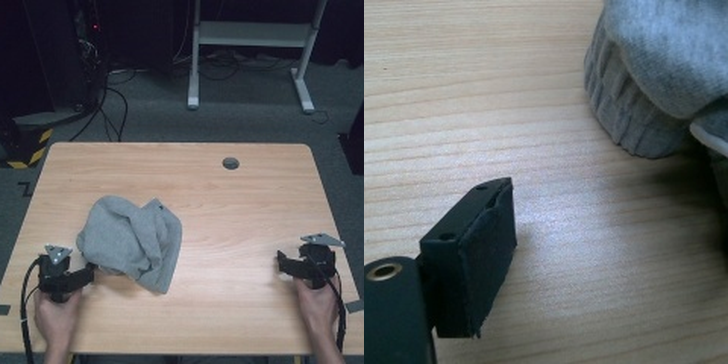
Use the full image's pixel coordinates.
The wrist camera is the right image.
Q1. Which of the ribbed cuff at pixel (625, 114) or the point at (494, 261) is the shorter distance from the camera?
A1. point at (494, 261)

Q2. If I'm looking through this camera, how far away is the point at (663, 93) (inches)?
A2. 2.8

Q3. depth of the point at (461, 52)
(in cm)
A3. 15.6

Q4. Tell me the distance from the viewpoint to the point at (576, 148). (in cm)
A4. 12.3

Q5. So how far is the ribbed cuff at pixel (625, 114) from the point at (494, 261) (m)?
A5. 0.061

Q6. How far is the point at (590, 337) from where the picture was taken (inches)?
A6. 3.6

